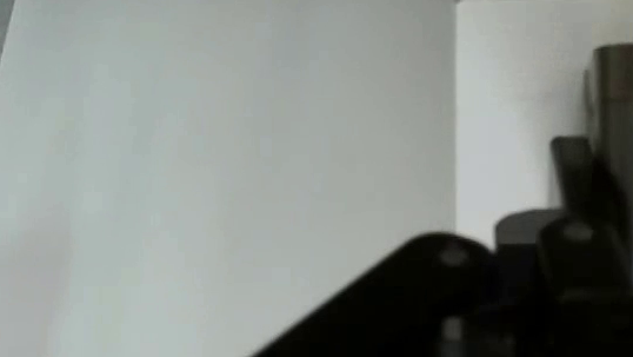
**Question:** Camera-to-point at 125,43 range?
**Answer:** Approximately 68.6 cm.

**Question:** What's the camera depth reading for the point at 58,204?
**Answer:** Maybe 66.0 cm.

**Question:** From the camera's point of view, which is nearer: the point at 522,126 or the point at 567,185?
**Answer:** Closer: the point at 567,185

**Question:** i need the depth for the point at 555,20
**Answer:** Around 18.3 cm.

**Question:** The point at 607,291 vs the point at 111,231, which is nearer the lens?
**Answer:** The point at 607,291 is in front.

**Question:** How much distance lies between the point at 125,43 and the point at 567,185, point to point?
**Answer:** Somewhere around 58.1 cm.

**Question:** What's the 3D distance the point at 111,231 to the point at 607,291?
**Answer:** roughly 56.8 cm

